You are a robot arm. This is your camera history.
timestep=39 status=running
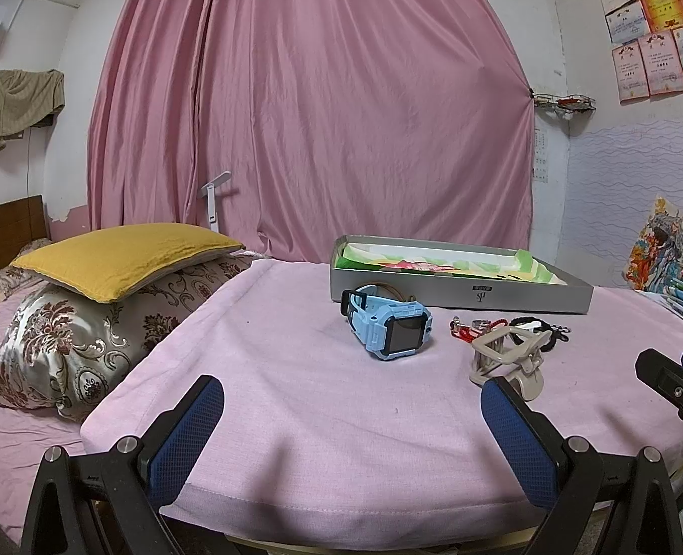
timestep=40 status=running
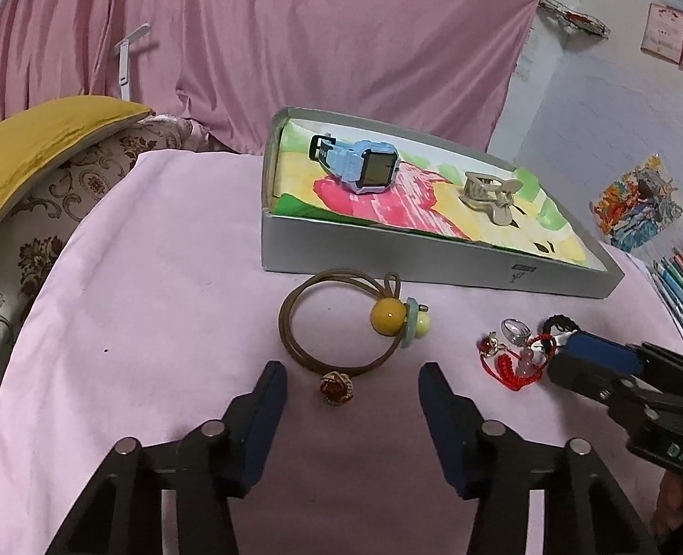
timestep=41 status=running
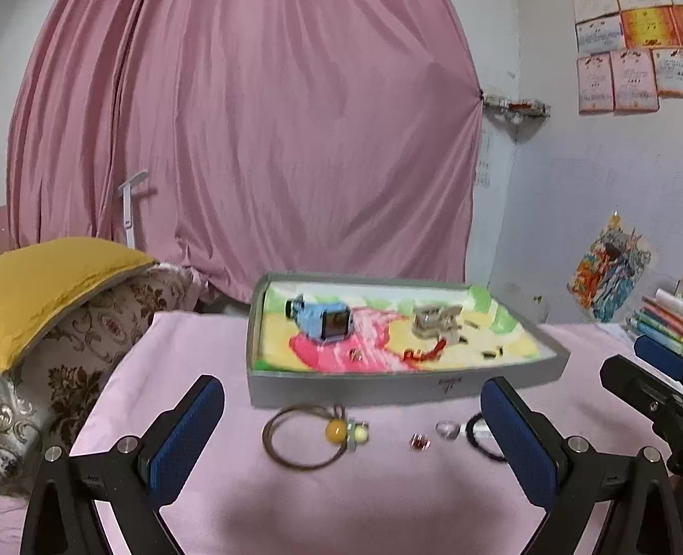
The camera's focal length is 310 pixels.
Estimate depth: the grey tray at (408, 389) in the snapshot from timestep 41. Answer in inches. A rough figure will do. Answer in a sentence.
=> The range from the camera to the grey tray at (408, 389) in the snapshot from timestep 41 is 9 inches.
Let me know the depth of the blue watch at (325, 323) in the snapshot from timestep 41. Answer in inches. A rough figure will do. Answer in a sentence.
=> The blue watch at (325, 323) in the snapshot from timestep 41 appears at a camera distance of 12 inches.
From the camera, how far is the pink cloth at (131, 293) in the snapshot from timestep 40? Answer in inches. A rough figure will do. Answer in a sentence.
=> The pink cloth at (131, 293) in the snapshot from timestep 40 appears at a camera distance of 5 inches.
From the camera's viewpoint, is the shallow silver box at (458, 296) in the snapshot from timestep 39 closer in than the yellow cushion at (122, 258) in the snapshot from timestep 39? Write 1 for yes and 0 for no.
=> 1
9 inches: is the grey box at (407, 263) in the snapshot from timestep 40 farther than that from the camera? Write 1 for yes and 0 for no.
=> 0
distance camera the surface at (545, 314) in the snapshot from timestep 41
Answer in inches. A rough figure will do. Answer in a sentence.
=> The depth of the surface at (545, 314) in the snapshot from timestep 41 is 43 inches.
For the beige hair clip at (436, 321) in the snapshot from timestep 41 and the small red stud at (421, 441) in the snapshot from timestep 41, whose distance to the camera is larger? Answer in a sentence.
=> Of the beige hair clip at (436, 321) in the snapshot from timestep 41 and the small red stud at (421, 441) in the snapshot from timestep 41, the camera is farther from the beige hair clip.
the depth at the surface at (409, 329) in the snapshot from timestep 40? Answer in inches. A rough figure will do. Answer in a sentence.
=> From where the picture was taken, the surface at (409, 329) in the snapshot from timestep 40 is about 6 inches away.
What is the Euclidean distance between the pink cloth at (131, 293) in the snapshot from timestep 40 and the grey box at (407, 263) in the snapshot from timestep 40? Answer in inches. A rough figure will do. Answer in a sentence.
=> The 3D distance between the pink cloth at (131, 293) in the snapshot from timestep 40 and the grey box at (407, 263) in the snapshot from timestep 40 comes to 6 inches.
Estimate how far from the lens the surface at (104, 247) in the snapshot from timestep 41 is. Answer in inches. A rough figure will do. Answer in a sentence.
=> The surface at (104, 247) in the snapshot from timestep 41 sits 24 inches from the camera.
